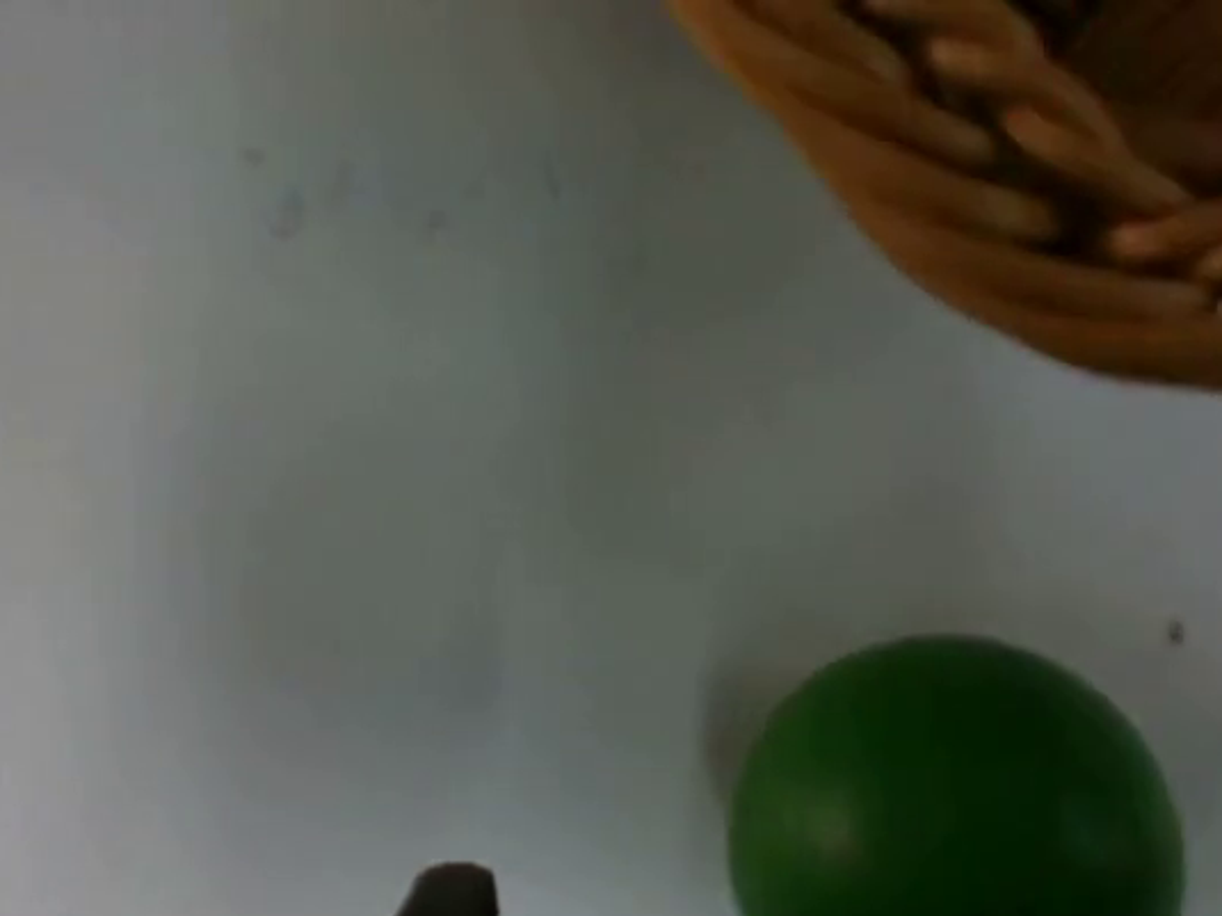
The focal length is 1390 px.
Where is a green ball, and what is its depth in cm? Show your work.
Location: (953, 857)
Endpoints: (729, 860), (1184, 860)
Size in pixels = 1184 - 729 = 455 px
Real size ~ 4.3 cm
Distance = focal length * real size / size in pixels = 1390 * 4.3 / 455 = 13.1 cm
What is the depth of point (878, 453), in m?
0.161
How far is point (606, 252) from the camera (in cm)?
15.7
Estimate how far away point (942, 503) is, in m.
0.162
